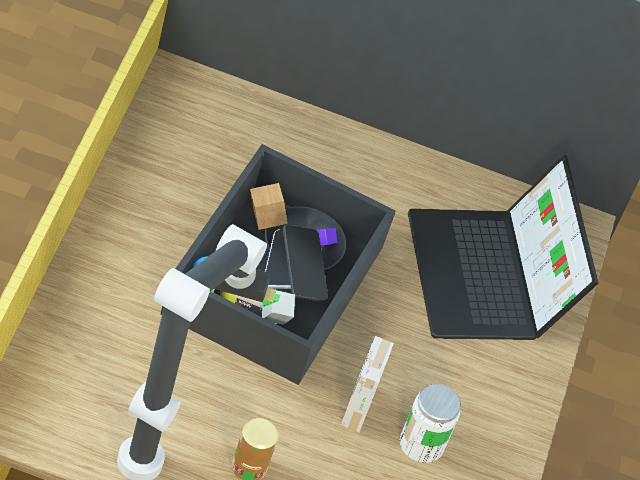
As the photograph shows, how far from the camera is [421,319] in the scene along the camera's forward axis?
454.4cm

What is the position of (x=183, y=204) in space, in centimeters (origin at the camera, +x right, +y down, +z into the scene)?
(-27.3, -7.1, 460.3)

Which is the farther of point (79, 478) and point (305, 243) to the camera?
point (305, 243)

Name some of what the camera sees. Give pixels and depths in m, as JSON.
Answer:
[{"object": "can", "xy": [255, 449], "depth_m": 4.138}, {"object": "jar", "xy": [430, 423], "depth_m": 4.231}]

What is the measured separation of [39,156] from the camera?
553.7cm

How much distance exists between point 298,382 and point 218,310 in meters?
0.21

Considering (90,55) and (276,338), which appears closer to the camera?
(276,338)

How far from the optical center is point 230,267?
393.6 centimetres

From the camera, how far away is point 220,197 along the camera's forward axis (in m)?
4.63

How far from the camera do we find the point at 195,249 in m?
4.38

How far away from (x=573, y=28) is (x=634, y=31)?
0.12 metres

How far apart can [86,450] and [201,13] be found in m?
1.03

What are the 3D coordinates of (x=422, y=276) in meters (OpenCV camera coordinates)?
(0.205, 0.073, 4.597)

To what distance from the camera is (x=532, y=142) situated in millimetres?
4735

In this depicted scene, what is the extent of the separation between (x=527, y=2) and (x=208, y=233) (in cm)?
76.3

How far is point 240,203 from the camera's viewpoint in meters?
4.59

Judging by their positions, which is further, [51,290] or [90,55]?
[90,55]

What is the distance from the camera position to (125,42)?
229.36 inches
